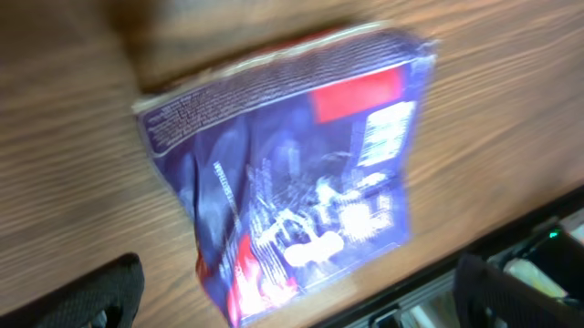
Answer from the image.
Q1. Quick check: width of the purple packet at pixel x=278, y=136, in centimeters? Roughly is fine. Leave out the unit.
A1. 11

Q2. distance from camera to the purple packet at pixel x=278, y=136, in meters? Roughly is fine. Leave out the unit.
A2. 0.12

